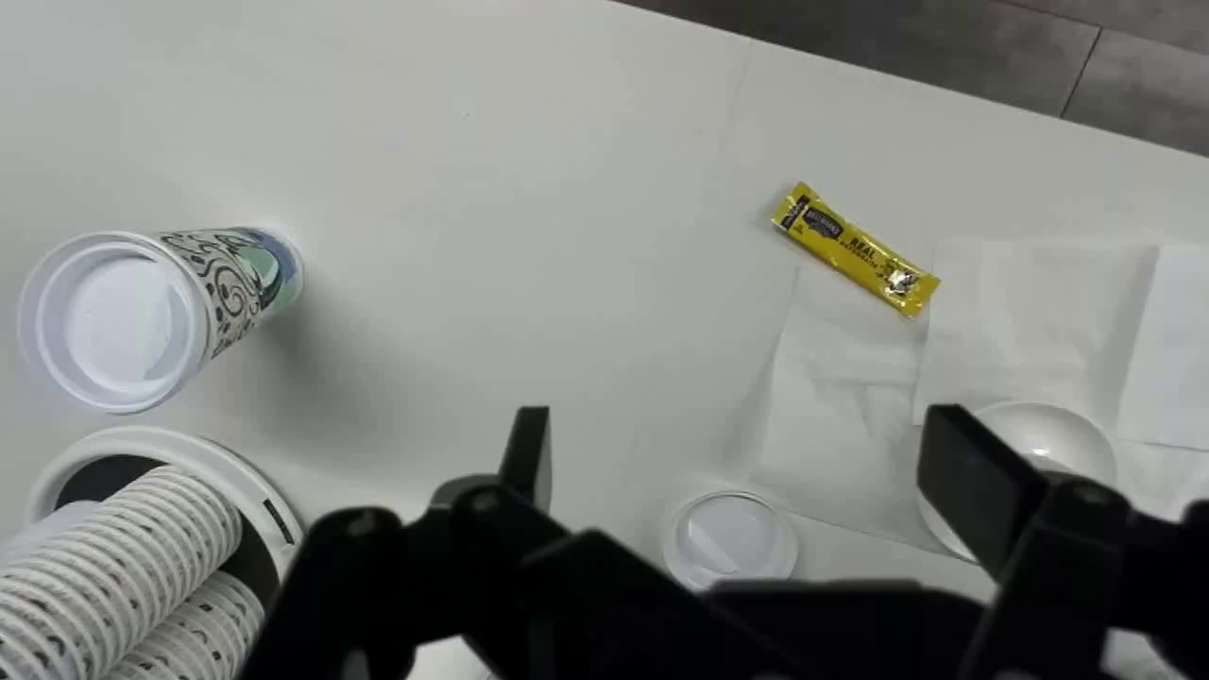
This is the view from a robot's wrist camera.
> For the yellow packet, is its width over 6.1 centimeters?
no
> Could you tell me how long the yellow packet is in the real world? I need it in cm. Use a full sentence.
From one end to the other, the yellow packet is roughly 10.9 centimeters.
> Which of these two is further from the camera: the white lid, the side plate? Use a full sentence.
As for the white lid and the side plate, the farther away is the white lid.
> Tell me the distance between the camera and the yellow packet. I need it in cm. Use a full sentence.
The yellow packet lies at roughly 41.4 centimeters from the camera.
